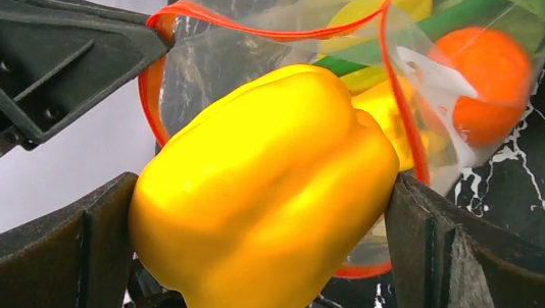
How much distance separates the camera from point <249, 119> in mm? approx. 122 millimeters
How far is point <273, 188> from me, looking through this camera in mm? approx. 122 millimeters
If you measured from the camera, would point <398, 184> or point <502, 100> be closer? point <398, 184>
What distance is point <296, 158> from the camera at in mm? approx. 122 millimeters
